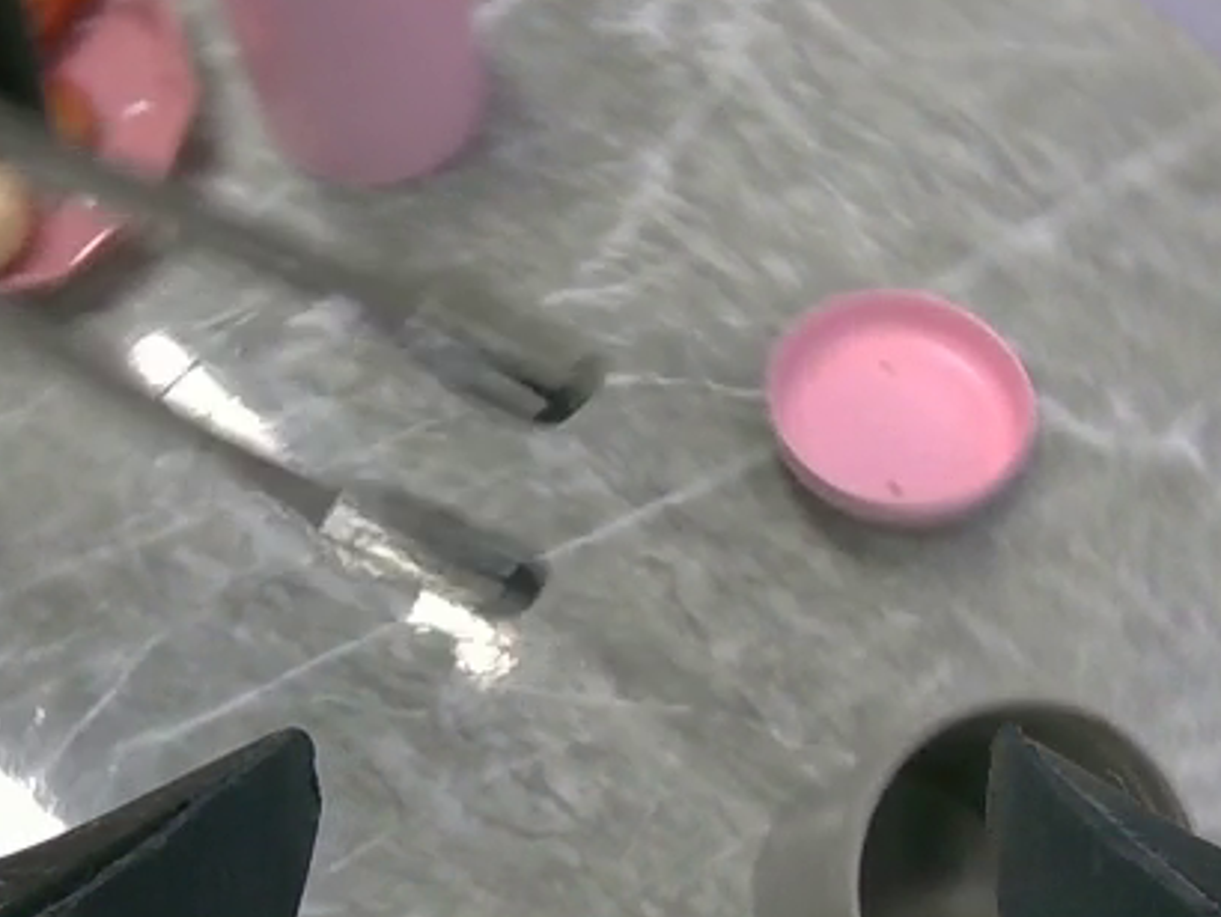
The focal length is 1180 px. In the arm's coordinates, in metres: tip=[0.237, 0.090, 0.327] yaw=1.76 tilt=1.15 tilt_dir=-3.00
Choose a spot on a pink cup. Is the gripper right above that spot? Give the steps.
Pink cup: at (343, 28)
Going straight down, the gripper lands at: (598, 887)
Error right in the image ≈ -0.105 m
Error up in the image ≈ 0.308 m
Image right, in the arm's axes = (cos(yaw), sin(yaw)) = (cos(1.76), sin(1.76)) = (-0.188, 0.982)
Image up, in the arm's axes = (-sin(yaw), cos(yaw)) = (-0.982, -0.188)
Move = error right × image right + error up × image up = -0.105 × (-0.188, 0.982) + 0.308 × (-0.982, -0.188) = (-0.283, -0.161) m
New position = tip + move = (0.237, 0.090) + (-0.283, -0.161) = (-0.046, -0.071) m
Distance to move = √((-0.283)² + (-0.161)²) = 0.326 m
Lined up (within 0.02 m)? 0.326 ≥ 0.02, so no
